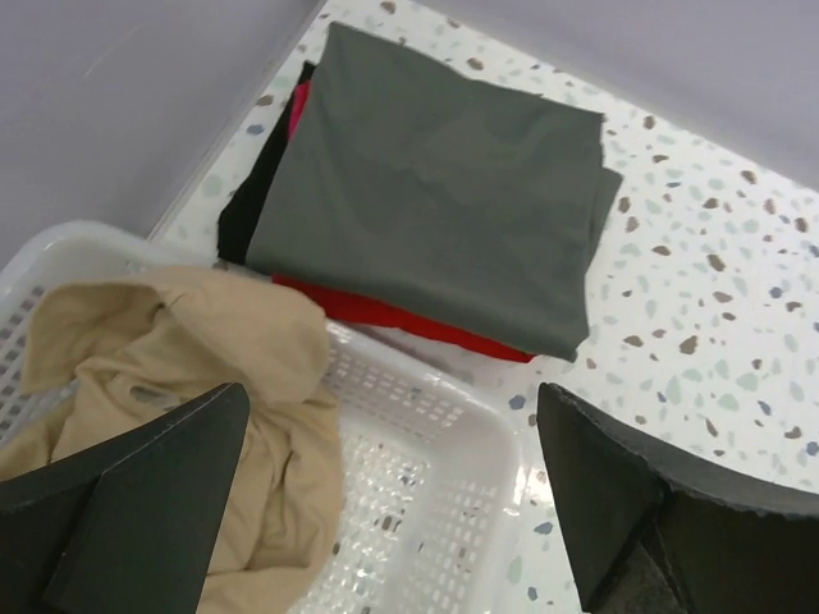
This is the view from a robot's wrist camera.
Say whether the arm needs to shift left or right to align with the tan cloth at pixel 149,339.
left
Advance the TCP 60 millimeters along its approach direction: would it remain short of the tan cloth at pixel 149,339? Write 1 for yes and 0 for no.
1
